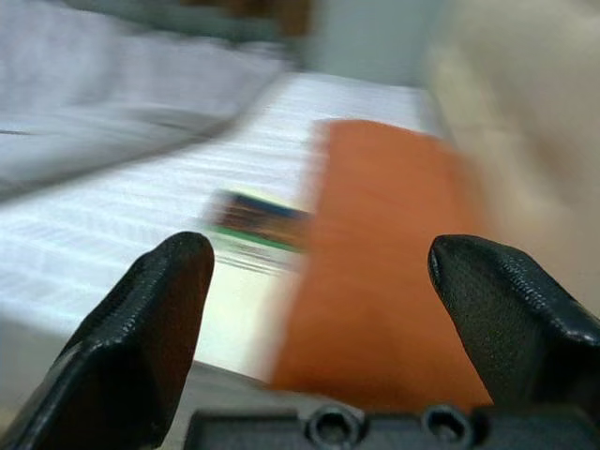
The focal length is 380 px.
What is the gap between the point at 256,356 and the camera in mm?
385

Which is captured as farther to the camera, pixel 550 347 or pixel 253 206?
pixel 253 206

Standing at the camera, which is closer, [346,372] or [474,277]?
[474,277]

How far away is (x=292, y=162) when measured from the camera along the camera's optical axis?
678 mm

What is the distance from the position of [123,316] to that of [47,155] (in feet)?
1.785

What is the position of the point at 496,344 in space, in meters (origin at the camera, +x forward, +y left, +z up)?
(0.074, -0.038, -0.024)

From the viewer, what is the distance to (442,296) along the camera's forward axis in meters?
0.099

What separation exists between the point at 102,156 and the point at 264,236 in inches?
10.64

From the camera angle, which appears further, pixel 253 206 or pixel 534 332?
pixel 253 206

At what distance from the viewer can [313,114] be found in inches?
33.62

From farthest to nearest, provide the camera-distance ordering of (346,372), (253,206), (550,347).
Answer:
(253,206) > (346,372) > (550,347)

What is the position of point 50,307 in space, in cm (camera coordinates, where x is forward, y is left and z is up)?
(39.7, 26.3, -8.9)

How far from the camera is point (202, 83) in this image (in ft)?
2.809

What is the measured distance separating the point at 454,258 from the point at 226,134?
0.690 metres

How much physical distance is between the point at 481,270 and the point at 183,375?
6.5cm

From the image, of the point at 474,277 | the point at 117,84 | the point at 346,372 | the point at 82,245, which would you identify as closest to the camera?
the point at 474,277

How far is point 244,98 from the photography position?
32.63 inches

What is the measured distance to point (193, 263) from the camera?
0.085m

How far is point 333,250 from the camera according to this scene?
0.372 metres

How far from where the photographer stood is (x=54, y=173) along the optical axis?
0.504 metres

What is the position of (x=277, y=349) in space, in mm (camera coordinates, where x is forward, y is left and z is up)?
(315, 19, -105)

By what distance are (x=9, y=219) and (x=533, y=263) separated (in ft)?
1.842

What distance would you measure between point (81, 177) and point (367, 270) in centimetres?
43.2
